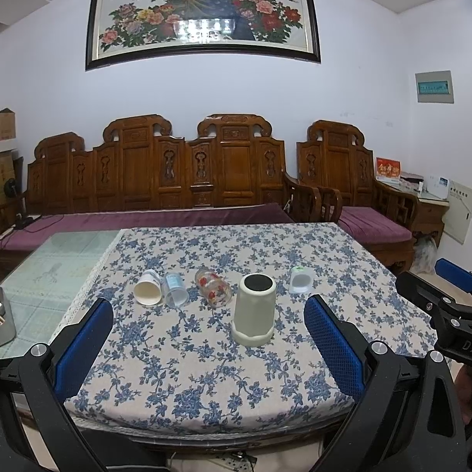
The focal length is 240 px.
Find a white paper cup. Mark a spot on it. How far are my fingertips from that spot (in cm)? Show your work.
Where the fingertips would meet: at (209, 293), depth ≈ 13.1 cm
White paper cup: at (148, 292), depth ≈ 56.2 cm
Ahead = object depth - fingertip depth = 56.2 - 13.1 = 43.1 cm
Right of the fingertips ≈ -15.1 cm
Down from the fingertips ≈ 11.6 cm
Straight-line distance = √(ahead² + right² + down²) = √(43.1² + (-15.1)² + 11.6²) = 47.1 cm
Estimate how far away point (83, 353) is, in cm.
7.9
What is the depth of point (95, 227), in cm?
135.2
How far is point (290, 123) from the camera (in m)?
1.56
